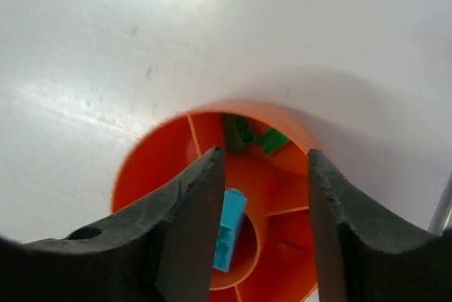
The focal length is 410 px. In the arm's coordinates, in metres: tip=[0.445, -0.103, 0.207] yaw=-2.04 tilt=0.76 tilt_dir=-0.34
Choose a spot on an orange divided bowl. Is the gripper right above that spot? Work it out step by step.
Orange divided bowl: pixel (269, 278)
Going straight down, the gripper lands at: (303, 99)
Offset right in the image: about -0.018 m
Offset up in the image: about -0.120 m
Image right, in the arm's axes = (cos(yaw), sin(yaw)) = (cos(-2.04), sin(-2.04)) = (-0.452, -0.892)
Image up, in the arm's axes = (-sin(yaw), cos(yaw)) = (0.892, -0.452)
Move = offset right * image right + offset up * image up = -0.018 * (-0.452, -0.892) + (-0.120) * (0.892, -0.452) = (-0.099, 0.070) m
Target = tip + move = (0.445, -0.103) + (-0.099, 0.070) = (0.346, -0.033) m
Length of the move = sqrt((-0.099)^2 + 0.070^2) = 0.121 m
Lined up (within 0.02 m)? 0.121 >= 0.02, so no
